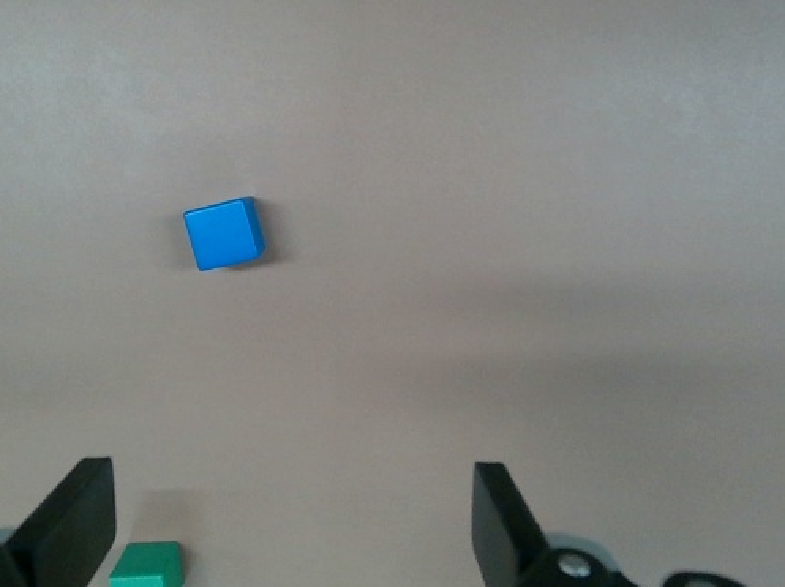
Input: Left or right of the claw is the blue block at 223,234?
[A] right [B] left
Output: [B]
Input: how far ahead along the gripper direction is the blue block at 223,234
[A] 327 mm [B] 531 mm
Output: [A]
